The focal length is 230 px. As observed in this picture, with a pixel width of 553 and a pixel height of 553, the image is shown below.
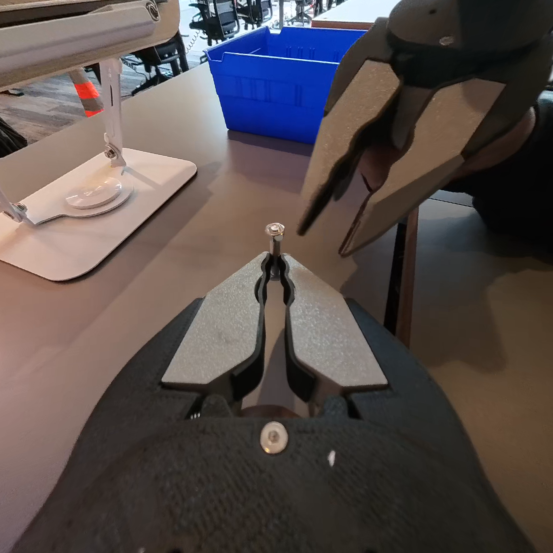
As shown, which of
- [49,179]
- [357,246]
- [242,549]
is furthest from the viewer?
[49,179]

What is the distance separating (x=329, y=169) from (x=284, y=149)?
0.29 metres

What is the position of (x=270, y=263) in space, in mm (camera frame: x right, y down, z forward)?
(-3, -7, 128)

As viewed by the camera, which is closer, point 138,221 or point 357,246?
point 357,246

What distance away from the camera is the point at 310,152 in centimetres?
35.9

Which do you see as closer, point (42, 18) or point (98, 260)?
point (42, 18)

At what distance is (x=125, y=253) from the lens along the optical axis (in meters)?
0.24

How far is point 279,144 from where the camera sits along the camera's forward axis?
0.38 metres

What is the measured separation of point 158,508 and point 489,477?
18.8 cm

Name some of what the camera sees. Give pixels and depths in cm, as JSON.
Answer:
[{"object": "white stand", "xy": [98, 206], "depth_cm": 27.2}, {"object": "bolt", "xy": [274, 250], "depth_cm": 12.8}, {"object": "table", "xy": [167, 227], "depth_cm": 26.2}, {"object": "blue bin", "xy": [275, 86], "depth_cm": 32.2}]

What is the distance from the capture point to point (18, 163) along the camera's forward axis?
13.71 inches

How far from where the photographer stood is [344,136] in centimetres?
11.7

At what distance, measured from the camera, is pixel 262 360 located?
0.08 meters

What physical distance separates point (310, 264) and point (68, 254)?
0.24 metres

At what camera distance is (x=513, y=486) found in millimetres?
131

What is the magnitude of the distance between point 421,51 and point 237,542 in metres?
0.19

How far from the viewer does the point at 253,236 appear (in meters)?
0.25

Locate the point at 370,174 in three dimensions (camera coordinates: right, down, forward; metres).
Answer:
(0.072, -0.077, 0.177)
